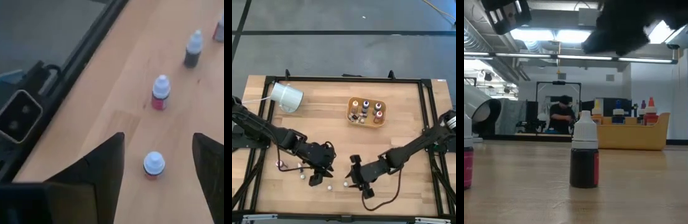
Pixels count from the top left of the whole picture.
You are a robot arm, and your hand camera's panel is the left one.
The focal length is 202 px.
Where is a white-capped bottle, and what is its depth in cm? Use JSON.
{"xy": [153, 166], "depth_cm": 16.5}
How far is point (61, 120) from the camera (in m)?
0.23
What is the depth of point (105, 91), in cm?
24.7
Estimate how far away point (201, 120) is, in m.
0.22
